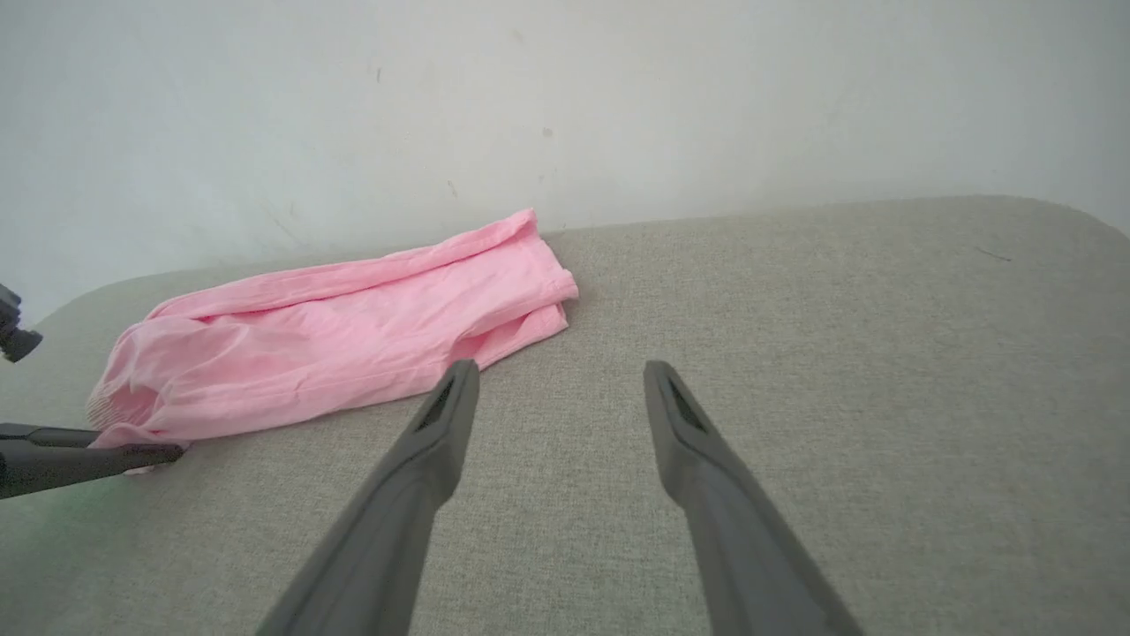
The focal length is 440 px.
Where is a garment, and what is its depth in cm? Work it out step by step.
Pixel: (280, 347)
Opposite edges: (90, 394), (572, 277)
Span in pixels = √((572 - 90)² + (394 - 277)²) = 496 px
Physical span ≈ 32.9 cm
Distance = focal length × physical span / span in pixels = 440 × 32.9 / 496 = 29.2 cm
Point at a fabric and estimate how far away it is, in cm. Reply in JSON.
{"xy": [900, 363], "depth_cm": 22.6}
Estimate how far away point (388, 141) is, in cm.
48.1
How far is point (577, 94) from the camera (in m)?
0.42
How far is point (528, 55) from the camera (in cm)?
39.7
